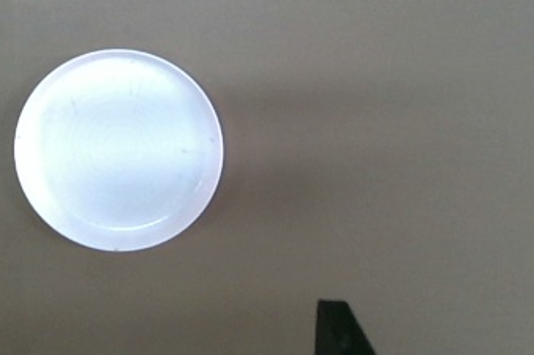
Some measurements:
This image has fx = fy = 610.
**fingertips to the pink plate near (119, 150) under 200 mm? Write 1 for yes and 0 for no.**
0

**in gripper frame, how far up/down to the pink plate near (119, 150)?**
down 39 mm

